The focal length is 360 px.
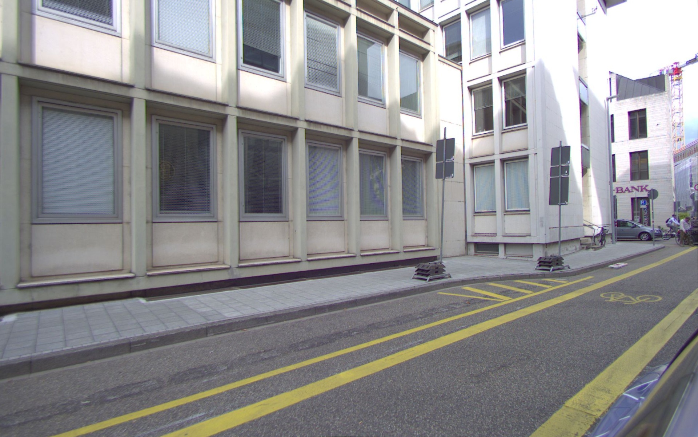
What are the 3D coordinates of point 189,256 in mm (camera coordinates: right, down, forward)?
(-3506, 920, 8195)

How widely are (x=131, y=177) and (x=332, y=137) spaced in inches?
217

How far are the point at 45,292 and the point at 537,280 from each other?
10.8 meters

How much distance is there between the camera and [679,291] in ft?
24.7

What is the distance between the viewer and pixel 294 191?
9.90 meters

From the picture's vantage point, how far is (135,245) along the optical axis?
23.8 feet

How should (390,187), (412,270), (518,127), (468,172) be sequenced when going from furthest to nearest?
(468,172) → (518,127) → (390,187) → (412,270)

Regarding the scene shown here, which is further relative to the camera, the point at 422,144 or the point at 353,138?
the point at 422,144

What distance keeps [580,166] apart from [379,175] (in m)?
10.6

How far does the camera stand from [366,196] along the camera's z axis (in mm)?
12286

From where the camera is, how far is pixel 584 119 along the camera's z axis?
62.8 ft

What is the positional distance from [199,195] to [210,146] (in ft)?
7.52

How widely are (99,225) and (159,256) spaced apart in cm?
124

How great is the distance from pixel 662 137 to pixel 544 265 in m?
31.0

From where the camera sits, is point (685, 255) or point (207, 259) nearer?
point (207, 259)

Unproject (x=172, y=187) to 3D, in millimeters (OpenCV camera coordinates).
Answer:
(-6185, -923, 12975)

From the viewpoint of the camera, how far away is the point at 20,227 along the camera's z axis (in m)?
6.32

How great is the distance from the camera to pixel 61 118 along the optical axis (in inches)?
270

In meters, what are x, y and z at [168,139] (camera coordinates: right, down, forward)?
(-4.88, -2.00, 10.00)

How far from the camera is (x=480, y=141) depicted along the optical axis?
1533 cm

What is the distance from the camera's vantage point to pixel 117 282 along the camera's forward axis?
23.0ft

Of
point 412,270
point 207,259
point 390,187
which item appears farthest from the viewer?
point 390,187

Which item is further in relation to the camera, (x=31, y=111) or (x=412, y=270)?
(x=412, y=270)
